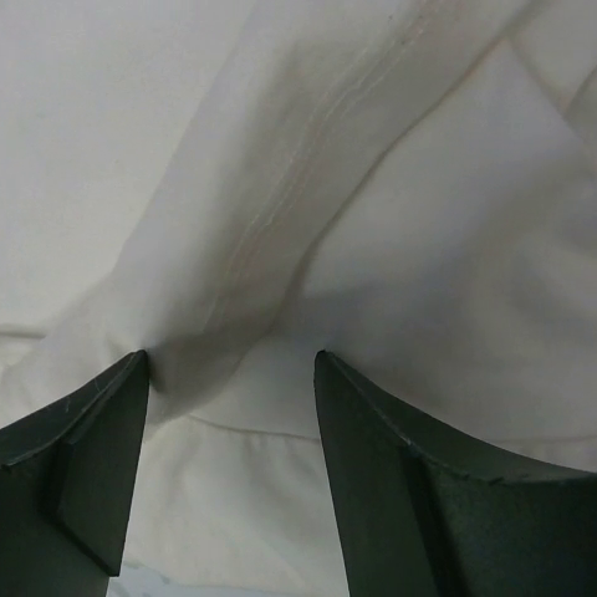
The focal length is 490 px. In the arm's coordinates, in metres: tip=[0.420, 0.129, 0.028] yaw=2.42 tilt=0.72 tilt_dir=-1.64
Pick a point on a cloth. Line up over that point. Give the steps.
Cloth: at (376, 180)
Going straight down, the gripper lands at: (247, 351)
Offset right in the picture ≈ 0.036 m
Offset up in the picture ≈ 0.056 m
Picture right, in the arm's axes = (cos(yaw), sin(yaw)) = (cos(2.42), sin(2.42)) = (-0.751, 0.661)
Picture up, in the arm's axes = (-sin(yaw), cos(yaw)) = (-0.661, -0.751)
Move = offset right × picture right + offset up × picture up = 0.036 × (-0.751, 0.661) + 0.056 × (-0.661, -0.751) = (-0.064, -0.018) m
Target = tip + move = (0.420, 0.129) + (-0.064, -0.018) = (0.356, 0.111) m
Length of the move = √((-0.064)² + (-0.018)²) = 0.066 m
Lined up before the move (within 0.02 m)? 0.066 ≥ 0.02, so no
